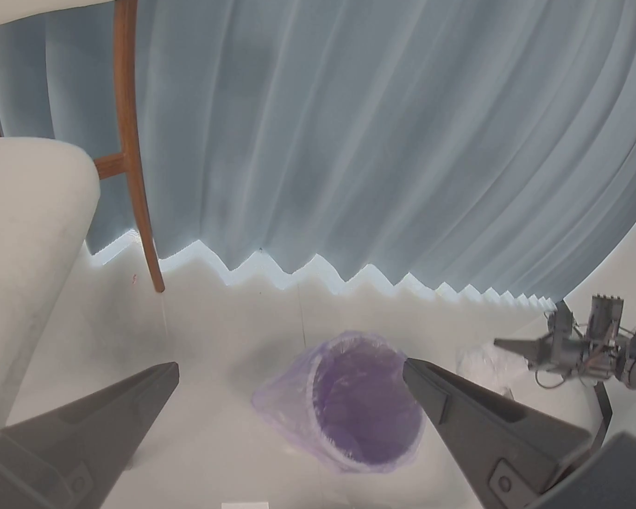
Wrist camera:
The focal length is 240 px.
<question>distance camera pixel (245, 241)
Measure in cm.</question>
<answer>approximately 60.5 cm</answer>
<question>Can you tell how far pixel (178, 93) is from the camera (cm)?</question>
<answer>approximately 32.6 cm</answer>
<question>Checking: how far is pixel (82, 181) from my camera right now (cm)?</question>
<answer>approximately 16.5 cm</answer>
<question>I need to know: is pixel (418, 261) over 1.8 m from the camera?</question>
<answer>no</answer>
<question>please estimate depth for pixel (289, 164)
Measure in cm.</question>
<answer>approximately 54.6 cm</answer>
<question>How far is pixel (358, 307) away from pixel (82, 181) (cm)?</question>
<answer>approximately 76.4 cm</answer>
